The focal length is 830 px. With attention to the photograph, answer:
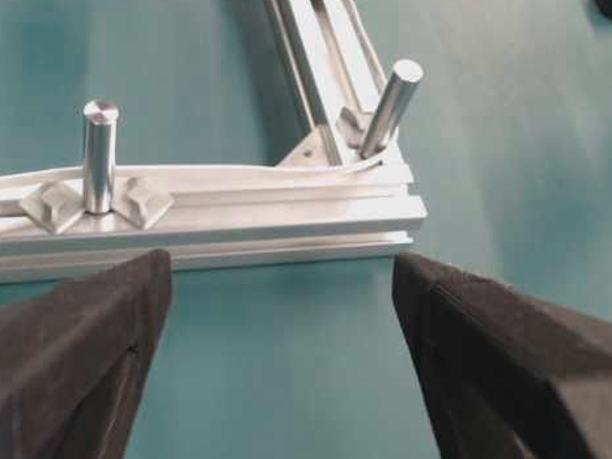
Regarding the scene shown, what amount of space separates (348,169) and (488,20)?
8.15 inches

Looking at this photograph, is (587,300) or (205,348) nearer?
(205,348)

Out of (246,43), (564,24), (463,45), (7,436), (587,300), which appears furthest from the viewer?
(564,24)

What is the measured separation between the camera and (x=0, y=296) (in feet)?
1.089

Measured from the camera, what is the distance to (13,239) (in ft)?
1.033

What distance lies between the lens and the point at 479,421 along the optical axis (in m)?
0.133

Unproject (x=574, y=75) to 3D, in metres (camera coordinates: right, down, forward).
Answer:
(0.163, -0.093, 0.514)

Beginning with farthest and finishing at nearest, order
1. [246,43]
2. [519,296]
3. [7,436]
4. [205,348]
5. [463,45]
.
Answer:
[463,45] > [246,43] > [205,348] > [519,296] > [7,436]

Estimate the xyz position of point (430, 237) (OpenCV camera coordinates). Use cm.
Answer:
(6.0, 0.4, 40.8)

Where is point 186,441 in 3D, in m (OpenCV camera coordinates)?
(-0.046, 0.081, 0.316)

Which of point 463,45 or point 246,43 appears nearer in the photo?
point 246,43

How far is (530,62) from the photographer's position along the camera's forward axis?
1.676 feet

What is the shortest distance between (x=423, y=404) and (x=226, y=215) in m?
0.114

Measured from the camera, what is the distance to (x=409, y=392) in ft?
1.156

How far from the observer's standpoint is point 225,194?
355 millimetres

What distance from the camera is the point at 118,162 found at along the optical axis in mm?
388

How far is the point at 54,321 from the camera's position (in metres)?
0.113

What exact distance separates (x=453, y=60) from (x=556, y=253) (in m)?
0.138

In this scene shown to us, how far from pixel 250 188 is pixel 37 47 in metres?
0.150

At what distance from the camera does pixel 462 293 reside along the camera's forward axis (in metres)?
0.130

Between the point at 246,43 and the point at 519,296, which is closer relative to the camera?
the point at 519,296

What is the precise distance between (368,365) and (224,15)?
22.4 cm

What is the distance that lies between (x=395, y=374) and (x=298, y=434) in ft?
0.174
